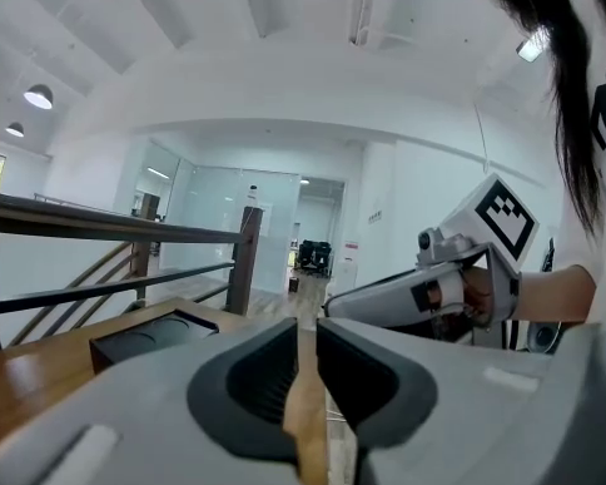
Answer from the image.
Is it pixel (x=283, y=120) or pixel (x=154, y=172) that's closer to the camera?

Pixel (x=283, y=120).

Tell me the distance between the camera and pixel (x=133, y=184). I need it in metres. Roughly is fine.

Approx. 2.3 m.

closest to cam between pixel (x=436, y=77) and pixel (x=160, y=295)?

Pixel (x=436, y=77).

From the camera's point of view, is pixel (x=372, y=267) or pixel (x=158, y=226) farther away?

Pixel (x=372, y=267).

What is the direct line distance between pixel (x=154, y=172) and pixel (x=158, y=226)? I need it in metres. Roughly is fine.

Approx. 3.4 m.

Distance of pixel (x=160, y=295) relative to pixel (x=372, y=267)? I need it in metres. Roughly is fine.

Approx. 2.7 m.

